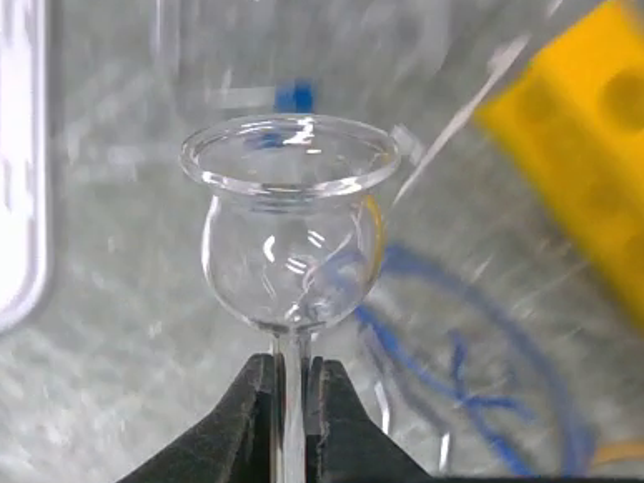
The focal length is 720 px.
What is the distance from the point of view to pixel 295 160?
0.127 meters

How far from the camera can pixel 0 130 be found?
34.7 cm

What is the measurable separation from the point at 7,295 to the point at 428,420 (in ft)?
0.692

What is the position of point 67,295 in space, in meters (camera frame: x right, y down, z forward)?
(-0.125, 0.027, 0.353)

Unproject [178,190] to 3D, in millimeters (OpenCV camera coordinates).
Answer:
(-70, -24, 356)

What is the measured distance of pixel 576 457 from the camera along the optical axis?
0.345 meters

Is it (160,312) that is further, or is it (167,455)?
(160,312)

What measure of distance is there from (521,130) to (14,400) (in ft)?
0.909

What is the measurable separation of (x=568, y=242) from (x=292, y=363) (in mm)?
250

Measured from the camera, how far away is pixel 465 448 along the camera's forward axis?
13.62 inches

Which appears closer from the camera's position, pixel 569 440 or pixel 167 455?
pixel 167 455

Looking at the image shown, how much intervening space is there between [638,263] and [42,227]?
11.12 inches

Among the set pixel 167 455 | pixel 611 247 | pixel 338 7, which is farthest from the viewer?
pixel 338 7

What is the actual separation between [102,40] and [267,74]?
83mm

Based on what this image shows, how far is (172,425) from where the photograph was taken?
34.9 centimetres

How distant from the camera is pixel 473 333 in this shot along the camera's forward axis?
349 millimetres

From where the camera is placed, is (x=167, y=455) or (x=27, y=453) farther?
(x=27, y=453)

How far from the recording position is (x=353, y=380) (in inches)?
13.74

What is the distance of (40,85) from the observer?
351 mm

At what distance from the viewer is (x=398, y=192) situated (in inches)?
13.92

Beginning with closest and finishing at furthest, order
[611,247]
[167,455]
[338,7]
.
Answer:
[167,455] < [611,247] < [338,7]

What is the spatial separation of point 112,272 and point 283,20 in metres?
0.149

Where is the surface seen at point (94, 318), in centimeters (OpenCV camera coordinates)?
(-11.2, 3.8, 35.3)
